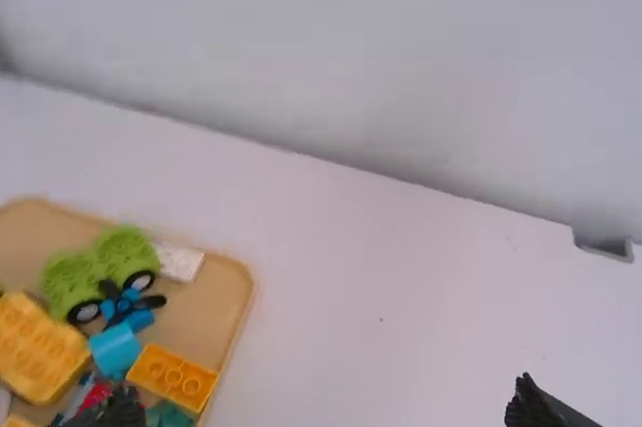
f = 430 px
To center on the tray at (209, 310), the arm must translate left.
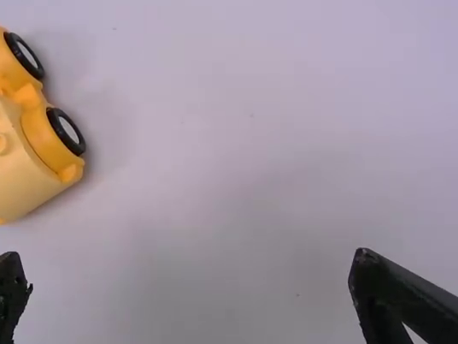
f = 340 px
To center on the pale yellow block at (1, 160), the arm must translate left.
